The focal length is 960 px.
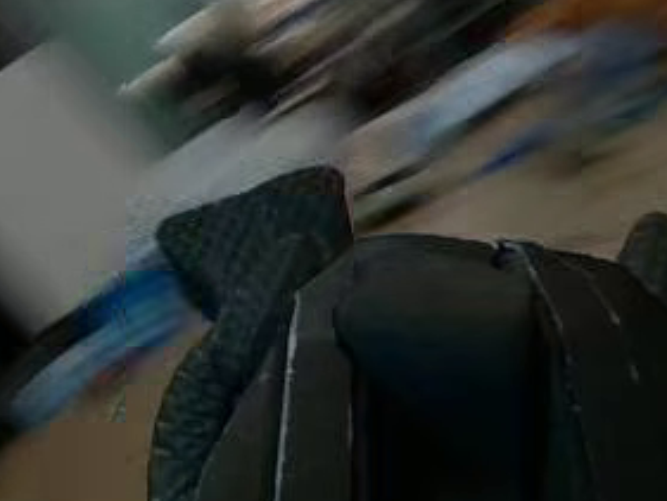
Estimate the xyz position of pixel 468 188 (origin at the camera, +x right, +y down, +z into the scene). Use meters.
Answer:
(0.076, -0.035, 0.548)

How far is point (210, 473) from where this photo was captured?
0.074 m

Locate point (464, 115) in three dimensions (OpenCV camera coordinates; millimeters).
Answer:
(90, -93, 664)

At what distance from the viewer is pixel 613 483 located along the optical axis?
68mm

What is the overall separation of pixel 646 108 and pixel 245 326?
39.8cm

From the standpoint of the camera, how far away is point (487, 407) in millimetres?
77

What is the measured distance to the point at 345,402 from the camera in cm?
7.4

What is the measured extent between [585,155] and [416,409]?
41.6 cm

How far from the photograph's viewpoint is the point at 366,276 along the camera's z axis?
3.39 inches

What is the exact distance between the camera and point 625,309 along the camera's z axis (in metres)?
0.084

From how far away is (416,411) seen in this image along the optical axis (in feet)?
0.255

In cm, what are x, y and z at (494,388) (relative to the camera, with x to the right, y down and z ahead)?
(1.3, 1.1, 7.7)

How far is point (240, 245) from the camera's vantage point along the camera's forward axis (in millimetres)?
125

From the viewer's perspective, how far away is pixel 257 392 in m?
0.078

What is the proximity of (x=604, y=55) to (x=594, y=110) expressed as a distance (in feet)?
0.159
